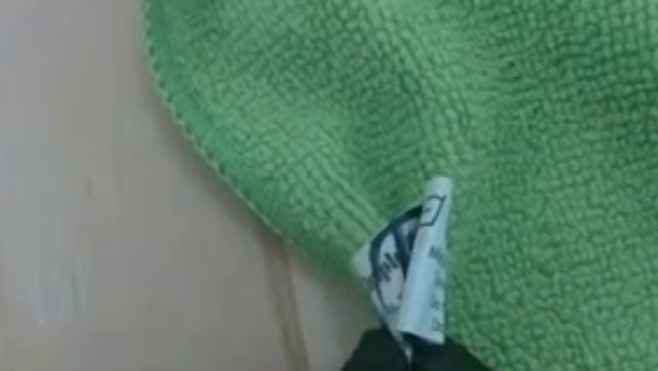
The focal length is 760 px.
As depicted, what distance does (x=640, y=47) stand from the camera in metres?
0.11

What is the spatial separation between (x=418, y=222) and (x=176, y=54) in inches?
1.83

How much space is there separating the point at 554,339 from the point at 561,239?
15 mm

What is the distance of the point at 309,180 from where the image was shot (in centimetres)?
11.4

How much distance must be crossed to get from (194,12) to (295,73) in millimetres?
19

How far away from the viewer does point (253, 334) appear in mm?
111

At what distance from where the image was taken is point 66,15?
126 mm

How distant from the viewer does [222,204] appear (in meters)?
0.12

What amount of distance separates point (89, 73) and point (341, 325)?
0.190 feet

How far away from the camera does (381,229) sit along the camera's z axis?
0.11 metres

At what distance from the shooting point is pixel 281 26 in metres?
0.12

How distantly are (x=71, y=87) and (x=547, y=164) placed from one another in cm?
7.6

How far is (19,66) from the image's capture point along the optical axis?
12.4cm

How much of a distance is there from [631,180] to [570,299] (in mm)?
20

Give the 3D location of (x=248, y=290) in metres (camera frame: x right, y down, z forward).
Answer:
(-0.012, 0.016, 0.113)

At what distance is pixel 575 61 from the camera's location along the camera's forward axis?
11.4 centimetres

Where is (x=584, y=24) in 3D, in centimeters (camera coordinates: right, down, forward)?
(3.7, -2.3, 11.3)

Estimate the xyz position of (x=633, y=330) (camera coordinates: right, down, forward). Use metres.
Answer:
(0.043, 0.021, 0.107)
